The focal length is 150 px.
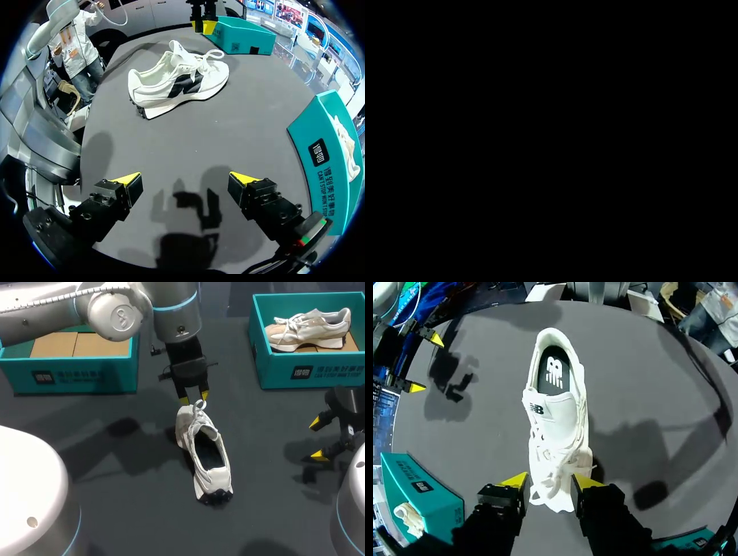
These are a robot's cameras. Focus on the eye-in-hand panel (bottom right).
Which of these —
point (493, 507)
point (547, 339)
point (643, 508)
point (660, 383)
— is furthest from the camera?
point (660, 383)

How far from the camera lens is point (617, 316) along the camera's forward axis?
0.30m

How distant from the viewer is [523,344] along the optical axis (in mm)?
321

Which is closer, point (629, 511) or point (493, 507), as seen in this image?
point (493, 507)

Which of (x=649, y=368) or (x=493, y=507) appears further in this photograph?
(x=649, y=368)

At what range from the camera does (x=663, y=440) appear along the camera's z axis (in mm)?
239

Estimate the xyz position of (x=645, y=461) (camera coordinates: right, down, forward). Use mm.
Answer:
(178, 85, 240)

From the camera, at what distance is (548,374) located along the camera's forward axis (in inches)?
9.81

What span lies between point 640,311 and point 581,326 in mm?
591

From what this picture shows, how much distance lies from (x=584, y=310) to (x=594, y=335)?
0.11 metres

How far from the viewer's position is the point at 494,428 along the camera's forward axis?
0.29 meters

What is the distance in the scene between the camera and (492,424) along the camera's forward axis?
29.6cm

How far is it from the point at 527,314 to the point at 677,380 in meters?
0.44

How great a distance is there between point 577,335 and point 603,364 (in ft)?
0.33

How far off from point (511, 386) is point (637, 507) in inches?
14.91

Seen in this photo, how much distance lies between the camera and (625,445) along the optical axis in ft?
0.83

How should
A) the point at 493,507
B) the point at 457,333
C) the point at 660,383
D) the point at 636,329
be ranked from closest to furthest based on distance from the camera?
the point at 493,507 < the point at 660,383 < the point at 636,329 < the point at 457,333

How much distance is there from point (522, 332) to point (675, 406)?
421 mm

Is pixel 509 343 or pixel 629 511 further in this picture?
pixel 509 343

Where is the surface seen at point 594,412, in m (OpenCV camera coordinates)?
(0.073, -0.013, 0.270)

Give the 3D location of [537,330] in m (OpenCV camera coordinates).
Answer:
(-0.046, -0.226, 0.322)

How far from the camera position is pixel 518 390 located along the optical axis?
0.30 metres

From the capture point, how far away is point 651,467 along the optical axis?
0.771 feet
